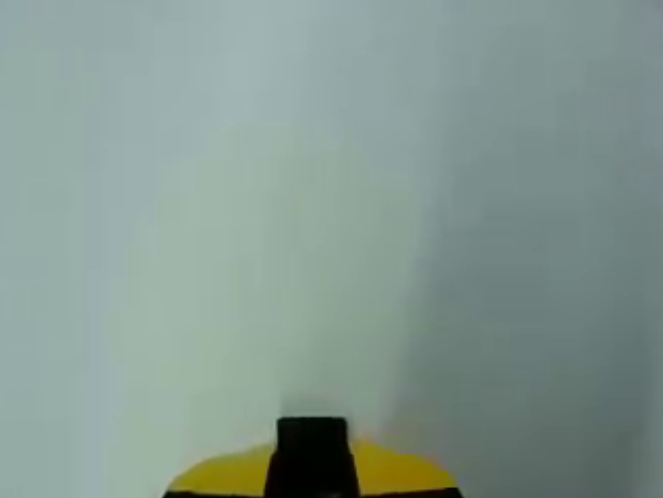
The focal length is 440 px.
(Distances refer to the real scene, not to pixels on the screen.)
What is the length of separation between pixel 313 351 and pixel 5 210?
121mm

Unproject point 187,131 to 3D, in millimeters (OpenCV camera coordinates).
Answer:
(-47, -38, 136)

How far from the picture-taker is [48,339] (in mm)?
119

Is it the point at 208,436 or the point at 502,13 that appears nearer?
the point at 208,436

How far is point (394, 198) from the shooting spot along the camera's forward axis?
13.3 cm

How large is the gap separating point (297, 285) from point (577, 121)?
0.12 m

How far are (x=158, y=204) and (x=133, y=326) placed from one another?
0.04m

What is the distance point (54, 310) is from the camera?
0.397ft

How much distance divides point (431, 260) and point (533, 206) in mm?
41

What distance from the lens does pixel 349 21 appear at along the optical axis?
14.8 cm

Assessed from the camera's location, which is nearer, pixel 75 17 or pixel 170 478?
pixel 170 478

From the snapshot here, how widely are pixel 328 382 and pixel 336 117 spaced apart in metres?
0.08

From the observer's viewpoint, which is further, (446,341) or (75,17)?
(75,17)

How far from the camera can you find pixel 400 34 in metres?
0.15

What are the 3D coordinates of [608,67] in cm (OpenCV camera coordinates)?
(12.0, -7.7, 15.0)

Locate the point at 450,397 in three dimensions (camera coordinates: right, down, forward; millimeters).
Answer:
(35, 43, 121)

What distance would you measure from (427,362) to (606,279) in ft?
0.23

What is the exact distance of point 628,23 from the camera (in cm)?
15.9

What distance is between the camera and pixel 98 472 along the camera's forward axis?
11.1cm

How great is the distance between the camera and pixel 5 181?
0.13 metres

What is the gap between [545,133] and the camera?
14.1 cm
